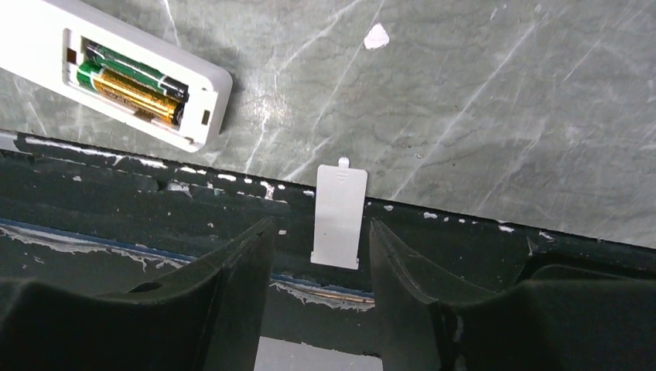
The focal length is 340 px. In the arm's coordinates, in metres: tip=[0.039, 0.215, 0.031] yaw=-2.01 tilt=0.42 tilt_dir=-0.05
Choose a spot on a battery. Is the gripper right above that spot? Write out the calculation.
Battery: pixel (99, 79)
Going straight down, the gripper lands at: (330, 199)
Error right in the image: about -0.092 m
Error up in the image: about 0.061 m
Image right, in the arm's axes = (cos(yaw), sin(yaw)) = (cos(-2.01), sin(-2.01)) = (-0.425, -0.905)
Image up, in the arm's axes = (-sin(yaw), cos(yaw)) = (0.905, -0.425)
Move = error right * image right + error up * image up = -0.092 * (-0.425, -0.905) + 0.061 * (0.905, -0.425) = (0.094, 0.057) m
Goal = tip + move = (0.039, 0.215) + (0.094, 0.057) = (0.133, 0.272) m
Length of the move = sqrt(0.094^2 + 0.057^2) = 0.110 m
Lined up (within 0.02 m)? 0.110 >= 0.02, so no
